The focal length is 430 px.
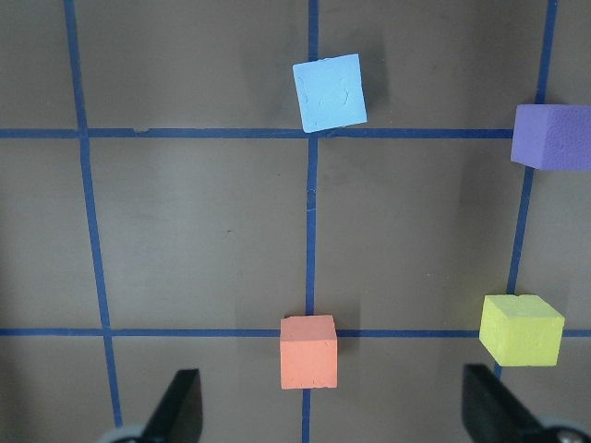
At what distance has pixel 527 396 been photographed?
0.547 m

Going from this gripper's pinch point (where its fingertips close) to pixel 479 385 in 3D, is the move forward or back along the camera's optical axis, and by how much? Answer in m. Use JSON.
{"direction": "back", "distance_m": 0.029}

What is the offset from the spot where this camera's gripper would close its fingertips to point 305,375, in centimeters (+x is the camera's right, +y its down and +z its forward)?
(-0.3, 11.0, 30.8)

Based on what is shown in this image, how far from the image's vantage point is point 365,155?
465mm

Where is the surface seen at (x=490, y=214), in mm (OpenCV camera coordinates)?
(217, -8, 483)

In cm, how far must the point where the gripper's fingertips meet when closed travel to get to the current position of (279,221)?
33.2

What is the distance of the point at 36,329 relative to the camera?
52.2cm

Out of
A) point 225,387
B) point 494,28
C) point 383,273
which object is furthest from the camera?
point 225,387

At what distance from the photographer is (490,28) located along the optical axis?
1.411 ft

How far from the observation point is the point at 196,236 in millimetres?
490

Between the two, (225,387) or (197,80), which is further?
(225,387)

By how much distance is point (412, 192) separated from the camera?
18.74 inches

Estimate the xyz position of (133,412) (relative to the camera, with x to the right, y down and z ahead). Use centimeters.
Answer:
(-21.2, 24.7, 55.4)

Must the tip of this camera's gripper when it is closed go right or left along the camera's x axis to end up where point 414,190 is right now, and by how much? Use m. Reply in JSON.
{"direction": "right", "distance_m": 0.117}

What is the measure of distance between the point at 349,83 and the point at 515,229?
10.25 inches

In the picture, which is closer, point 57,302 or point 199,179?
point 199,179

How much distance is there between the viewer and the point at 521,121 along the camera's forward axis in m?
0.441

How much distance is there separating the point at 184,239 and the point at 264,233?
92 millimetres

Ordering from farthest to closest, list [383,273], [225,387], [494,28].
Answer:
[225,387], [383,273], [494,28]

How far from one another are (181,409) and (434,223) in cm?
41.2

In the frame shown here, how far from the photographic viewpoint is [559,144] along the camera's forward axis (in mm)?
398

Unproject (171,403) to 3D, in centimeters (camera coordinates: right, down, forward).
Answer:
(-3.6, 5.2, 12.1)

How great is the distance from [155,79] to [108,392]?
391 mm

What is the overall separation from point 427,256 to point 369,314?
97 mm

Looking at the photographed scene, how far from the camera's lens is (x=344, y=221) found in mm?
485

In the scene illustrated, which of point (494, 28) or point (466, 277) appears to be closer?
point (494, 28)

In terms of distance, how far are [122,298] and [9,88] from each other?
25.7 cm
